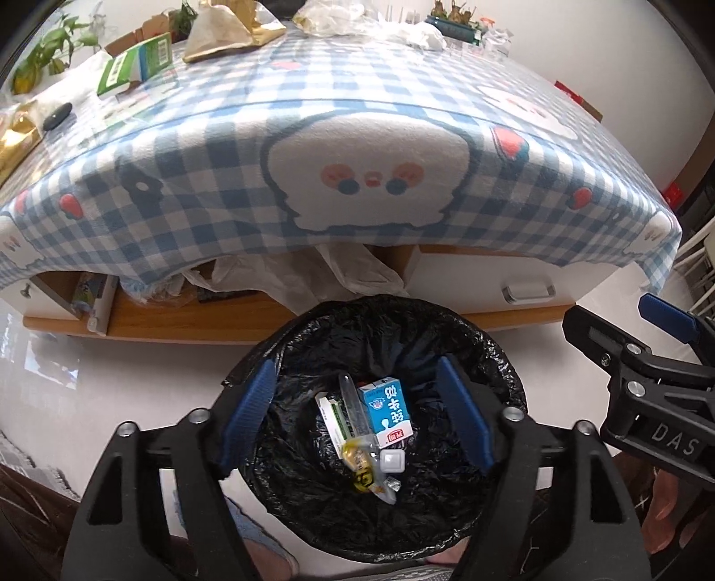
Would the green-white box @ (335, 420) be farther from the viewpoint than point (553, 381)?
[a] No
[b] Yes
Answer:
a
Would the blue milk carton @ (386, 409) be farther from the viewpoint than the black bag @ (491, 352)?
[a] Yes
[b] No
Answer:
a
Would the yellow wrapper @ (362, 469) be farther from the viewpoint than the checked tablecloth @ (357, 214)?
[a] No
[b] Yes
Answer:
b
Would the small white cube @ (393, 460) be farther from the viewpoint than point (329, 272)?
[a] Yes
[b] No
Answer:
a
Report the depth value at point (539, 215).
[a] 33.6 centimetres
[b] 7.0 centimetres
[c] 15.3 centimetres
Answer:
c
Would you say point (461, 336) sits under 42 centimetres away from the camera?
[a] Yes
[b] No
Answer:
a
